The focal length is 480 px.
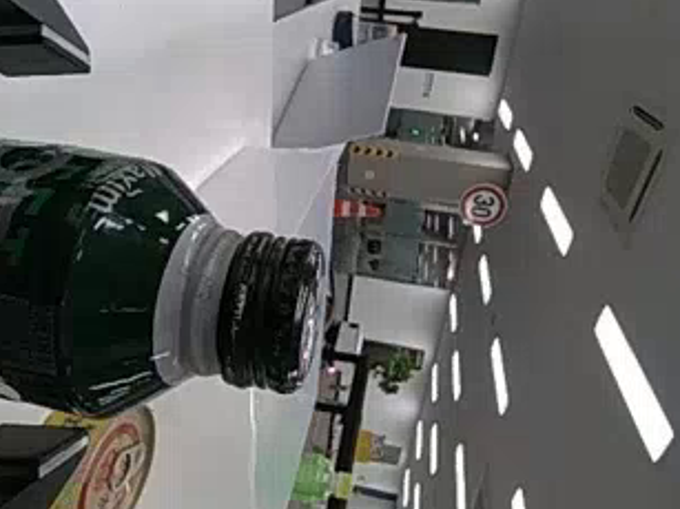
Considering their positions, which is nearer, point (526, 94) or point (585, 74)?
point (585, 74)

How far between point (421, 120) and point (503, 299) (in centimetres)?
558.8

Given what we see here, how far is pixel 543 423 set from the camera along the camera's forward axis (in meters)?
4.83

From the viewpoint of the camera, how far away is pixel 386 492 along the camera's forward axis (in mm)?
10838

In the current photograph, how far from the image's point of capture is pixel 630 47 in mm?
4311

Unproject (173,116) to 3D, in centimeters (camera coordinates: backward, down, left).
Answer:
(-30.9, -9.1, 10.9)

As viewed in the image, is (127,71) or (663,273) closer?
(127,71)

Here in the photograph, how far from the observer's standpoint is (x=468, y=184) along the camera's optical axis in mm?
8412

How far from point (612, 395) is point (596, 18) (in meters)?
4.10

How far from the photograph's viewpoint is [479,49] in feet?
33.57

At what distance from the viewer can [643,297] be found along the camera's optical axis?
11.118ft

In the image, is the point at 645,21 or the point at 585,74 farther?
the point at 585,74

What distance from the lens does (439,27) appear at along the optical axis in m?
10.17

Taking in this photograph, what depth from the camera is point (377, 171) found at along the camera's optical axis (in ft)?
28.26

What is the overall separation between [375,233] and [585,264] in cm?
881.8

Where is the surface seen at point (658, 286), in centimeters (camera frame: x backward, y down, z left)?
(-322.7, 21.2, -210.2)

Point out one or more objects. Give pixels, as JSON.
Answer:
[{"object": "upright dark bottle", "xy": [111, 286]}]

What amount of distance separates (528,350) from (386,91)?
543.3cm
